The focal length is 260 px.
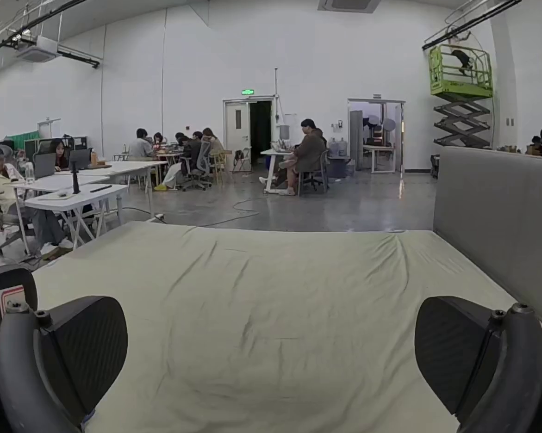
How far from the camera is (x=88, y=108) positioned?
23.665 feet

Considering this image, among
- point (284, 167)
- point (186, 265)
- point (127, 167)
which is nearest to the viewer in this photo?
point (186, 265)

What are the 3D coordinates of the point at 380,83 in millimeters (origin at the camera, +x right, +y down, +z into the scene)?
(3103, -3603, 6258)

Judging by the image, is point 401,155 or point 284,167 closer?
point 284,167

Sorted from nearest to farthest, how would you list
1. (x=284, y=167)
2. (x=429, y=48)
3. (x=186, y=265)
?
(x=186, y=265)
(x=284, y=167)
(x=429, y=48)

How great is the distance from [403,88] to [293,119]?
3.337 meters

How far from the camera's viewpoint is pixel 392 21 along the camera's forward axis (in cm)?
561.8

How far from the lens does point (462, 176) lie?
3.548 feet

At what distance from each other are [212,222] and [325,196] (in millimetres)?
2182

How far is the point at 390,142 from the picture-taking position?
6780 millimetres

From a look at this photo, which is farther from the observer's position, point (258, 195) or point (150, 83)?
point (150, 83)

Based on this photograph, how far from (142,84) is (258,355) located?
8574 mm

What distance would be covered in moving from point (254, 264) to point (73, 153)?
2485 mm

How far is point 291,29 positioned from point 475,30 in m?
5.552

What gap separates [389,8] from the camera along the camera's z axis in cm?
549.1

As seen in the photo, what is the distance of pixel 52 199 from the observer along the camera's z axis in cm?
117.1

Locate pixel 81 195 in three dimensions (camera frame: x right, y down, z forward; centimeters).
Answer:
(-112.5, -7.9, 130.7)

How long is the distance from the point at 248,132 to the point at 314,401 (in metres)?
7.150

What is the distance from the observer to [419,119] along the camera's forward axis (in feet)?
21.026

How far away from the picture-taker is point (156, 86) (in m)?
6.844

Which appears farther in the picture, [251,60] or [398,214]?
[251,60]

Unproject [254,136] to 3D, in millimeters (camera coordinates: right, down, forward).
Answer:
(-475, -2260, 7184)

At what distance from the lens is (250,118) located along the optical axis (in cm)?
700.4
